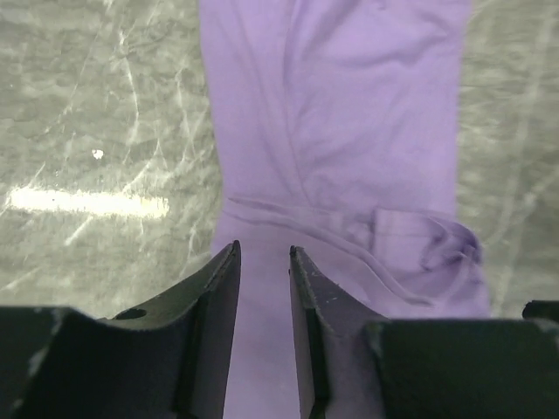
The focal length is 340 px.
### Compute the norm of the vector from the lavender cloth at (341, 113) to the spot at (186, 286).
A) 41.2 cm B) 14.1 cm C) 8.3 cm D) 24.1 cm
D

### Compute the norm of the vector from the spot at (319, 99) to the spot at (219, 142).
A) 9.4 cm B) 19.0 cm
A

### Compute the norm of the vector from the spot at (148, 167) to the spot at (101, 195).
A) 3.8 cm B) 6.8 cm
A

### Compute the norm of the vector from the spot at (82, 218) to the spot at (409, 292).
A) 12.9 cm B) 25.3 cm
B

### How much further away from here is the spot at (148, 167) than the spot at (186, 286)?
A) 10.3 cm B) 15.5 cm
B

